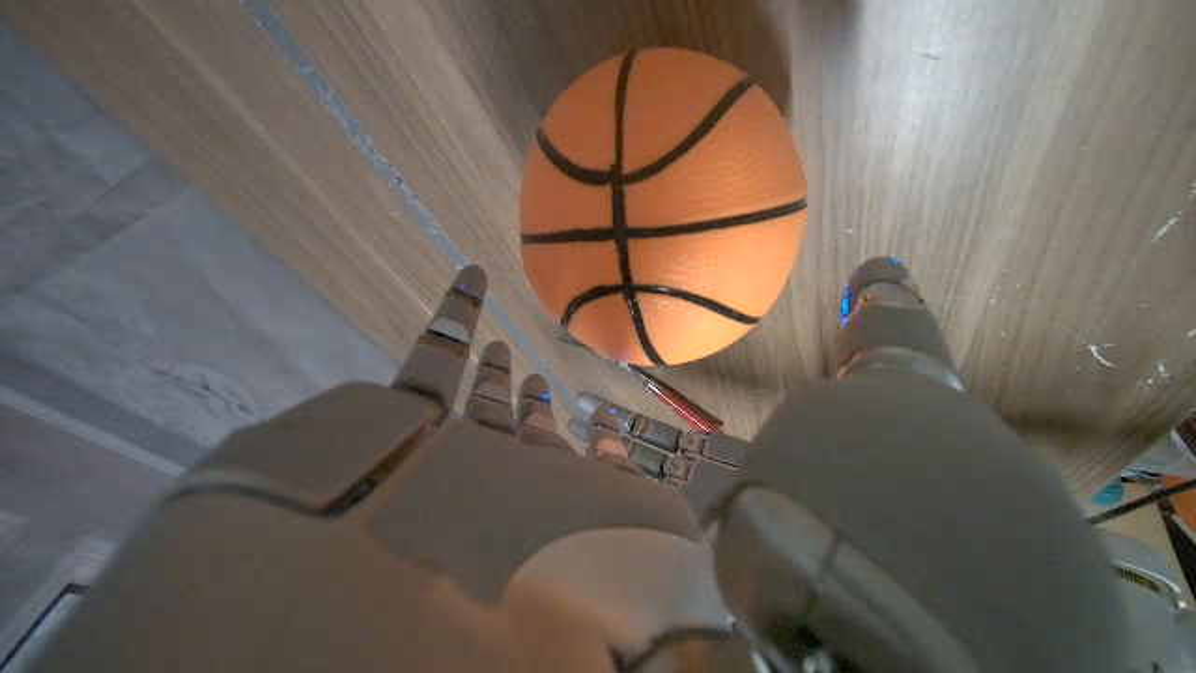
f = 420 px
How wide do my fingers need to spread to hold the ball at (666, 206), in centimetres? 10 centimetres.
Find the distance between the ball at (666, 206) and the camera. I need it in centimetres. 12 centimetres.
